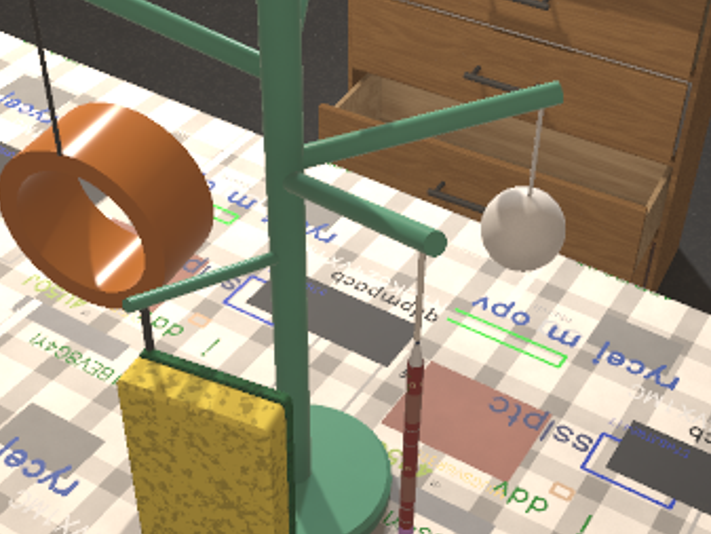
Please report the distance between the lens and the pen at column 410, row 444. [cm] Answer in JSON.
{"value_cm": 50.5}
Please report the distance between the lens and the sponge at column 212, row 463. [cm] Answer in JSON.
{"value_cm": 51.2}
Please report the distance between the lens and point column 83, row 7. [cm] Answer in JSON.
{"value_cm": 260.1}
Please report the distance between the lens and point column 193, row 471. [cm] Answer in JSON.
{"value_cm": 52.2}
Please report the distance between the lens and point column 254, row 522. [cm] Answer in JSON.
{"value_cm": 52.8}
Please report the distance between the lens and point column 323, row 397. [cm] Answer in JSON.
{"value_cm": 73.5}
